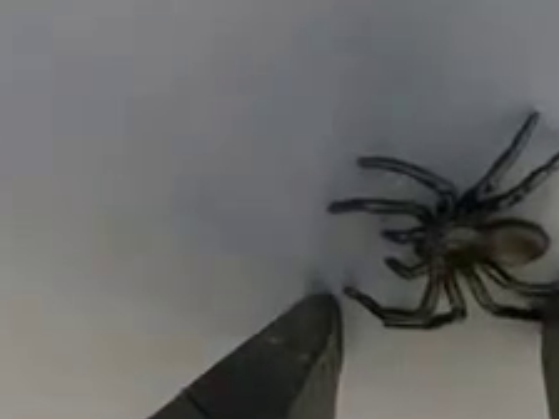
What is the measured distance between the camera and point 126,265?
0.104 meters

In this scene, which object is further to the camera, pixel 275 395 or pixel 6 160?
pixel 6 160

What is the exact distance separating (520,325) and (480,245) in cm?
1.5

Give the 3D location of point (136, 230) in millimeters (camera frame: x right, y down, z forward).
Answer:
(-18, 3, 102)

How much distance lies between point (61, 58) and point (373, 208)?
40 millimetres

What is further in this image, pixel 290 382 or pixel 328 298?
pixel 328 298

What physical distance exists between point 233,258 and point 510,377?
42 mm

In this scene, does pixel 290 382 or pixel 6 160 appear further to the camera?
pixel 6 160

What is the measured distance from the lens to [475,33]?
9.0 centimetres

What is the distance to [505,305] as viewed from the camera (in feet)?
0.347

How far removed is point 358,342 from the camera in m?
0.109

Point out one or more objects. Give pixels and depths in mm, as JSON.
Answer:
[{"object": "black spider trinket", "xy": [462, 235], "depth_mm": 101}]

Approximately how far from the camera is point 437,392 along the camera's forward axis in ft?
0.369

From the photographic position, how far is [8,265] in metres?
0.105

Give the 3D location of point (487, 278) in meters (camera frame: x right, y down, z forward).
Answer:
(0.027, 0.009, 0.104)

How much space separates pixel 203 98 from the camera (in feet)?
0.309

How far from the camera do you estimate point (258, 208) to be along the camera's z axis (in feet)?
0.330

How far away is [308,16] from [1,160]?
0.040m
